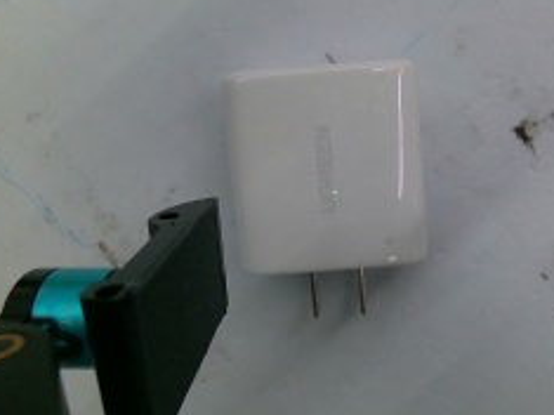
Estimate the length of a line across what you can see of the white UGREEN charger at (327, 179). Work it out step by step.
True size ≈ 4.7 cm
Edge pixels: (319, 68), (334, 270)
Apparent size = √((334 - 319)² + (270 - 68)²) = 203 px
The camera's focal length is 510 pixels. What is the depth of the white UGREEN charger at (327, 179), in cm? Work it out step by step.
Distance from the camera = focal length × true size / apparent size = 510 × 4.7 / 203 = 11.8 cm
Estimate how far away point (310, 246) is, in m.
0.12
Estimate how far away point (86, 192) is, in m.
0.15
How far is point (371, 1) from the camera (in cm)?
14.1
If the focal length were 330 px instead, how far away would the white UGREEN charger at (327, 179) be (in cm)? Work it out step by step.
Distance from the camera = focal length × true size / apparent size = 330 × 4.7 / 203 = 7.6 cm
